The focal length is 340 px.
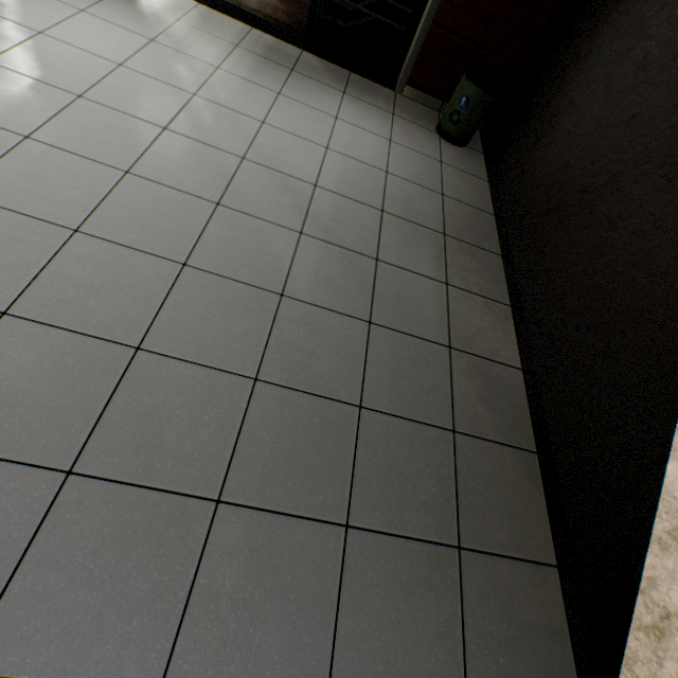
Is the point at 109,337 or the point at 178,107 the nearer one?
the point at 109,337

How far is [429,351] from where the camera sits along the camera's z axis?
75.1 inches

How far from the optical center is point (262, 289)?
1.77 m

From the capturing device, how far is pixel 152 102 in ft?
7.38

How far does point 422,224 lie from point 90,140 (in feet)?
6.95

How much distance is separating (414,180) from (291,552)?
270cm

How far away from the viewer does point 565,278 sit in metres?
2.07

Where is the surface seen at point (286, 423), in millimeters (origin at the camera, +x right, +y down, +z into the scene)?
(-226, 362, 1458)

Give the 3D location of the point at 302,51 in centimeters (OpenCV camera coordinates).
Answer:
(-36, -283, 333)

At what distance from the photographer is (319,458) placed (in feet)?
4.68

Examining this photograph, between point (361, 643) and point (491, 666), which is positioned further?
point (491, 666)

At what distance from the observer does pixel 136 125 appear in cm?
209

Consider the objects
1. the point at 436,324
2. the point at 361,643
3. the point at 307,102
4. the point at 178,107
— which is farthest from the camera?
the point at 307,102

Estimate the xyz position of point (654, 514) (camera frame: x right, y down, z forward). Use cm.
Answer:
(122, 68, 131)

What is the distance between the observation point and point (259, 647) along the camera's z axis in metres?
1.08

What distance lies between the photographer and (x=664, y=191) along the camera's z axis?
1634 millimetres

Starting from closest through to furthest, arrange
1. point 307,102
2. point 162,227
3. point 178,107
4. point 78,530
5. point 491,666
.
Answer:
point 78,530 < point 491,666 < point 162,227 < point 178,107 < point 307,102

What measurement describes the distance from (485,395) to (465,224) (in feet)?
4.84

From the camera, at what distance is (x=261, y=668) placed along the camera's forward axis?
3.45 ft

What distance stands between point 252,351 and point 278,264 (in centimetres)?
57

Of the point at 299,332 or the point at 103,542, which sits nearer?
the point at 103,542

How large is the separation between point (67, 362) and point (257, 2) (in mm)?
4251

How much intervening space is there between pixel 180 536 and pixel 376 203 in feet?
7.37
